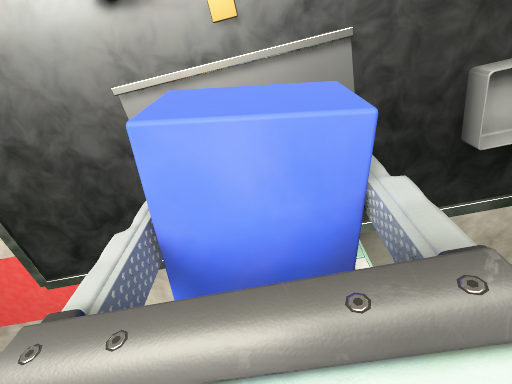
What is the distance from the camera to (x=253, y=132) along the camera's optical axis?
4.13 inches

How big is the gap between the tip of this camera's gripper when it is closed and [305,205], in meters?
0.038

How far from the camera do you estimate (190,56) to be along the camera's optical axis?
474 mm

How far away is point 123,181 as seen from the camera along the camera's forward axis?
58.3 centimetres

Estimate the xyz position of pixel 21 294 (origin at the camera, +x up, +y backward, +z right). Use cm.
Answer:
(-67.2, -192.5, -153.9)

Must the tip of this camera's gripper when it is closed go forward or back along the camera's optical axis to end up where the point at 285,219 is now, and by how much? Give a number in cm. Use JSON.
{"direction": "back", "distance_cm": 2.9}

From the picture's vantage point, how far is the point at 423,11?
445mm

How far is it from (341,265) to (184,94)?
0.362 feet

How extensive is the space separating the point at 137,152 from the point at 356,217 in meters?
0.091

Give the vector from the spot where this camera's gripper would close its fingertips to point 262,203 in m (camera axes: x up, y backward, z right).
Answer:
(-0.005, 0.033, 0.002)

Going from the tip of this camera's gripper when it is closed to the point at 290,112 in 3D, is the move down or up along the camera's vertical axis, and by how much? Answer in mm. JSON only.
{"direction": "up", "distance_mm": 28}

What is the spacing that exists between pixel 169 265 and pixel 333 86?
0.114 meters

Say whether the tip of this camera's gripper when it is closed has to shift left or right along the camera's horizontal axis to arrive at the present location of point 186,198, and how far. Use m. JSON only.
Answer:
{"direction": "left", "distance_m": 0.029}

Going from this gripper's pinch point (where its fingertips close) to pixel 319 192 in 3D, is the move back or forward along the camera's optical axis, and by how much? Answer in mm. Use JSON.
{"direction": "back", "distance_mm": 36}

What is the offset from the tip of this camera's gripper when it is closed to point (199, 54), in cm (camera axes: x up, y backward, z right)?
(22.2, -32.0, -9.2)

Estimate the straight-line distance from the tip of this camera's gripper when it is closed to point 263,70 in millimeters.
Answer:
363

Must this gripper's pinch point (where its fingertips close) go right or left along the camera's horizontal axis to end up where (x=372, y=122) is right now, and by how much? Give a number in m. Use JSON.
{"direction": "right", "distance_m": 0.040}

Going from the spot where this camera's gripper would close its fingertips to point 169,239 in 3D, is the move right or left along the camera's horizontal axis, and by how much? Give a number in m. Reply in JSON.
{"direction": "left", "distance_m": 0.039}

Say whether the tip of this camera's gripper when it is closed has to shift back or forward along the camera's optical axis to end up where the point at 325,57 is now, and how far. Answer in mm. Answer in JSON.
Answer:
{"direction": "forward", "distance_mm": 300}

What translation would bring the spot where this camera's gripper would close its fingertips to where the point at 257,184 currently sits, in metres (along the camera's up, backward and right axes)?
(0.003, 0.037, 0.000)
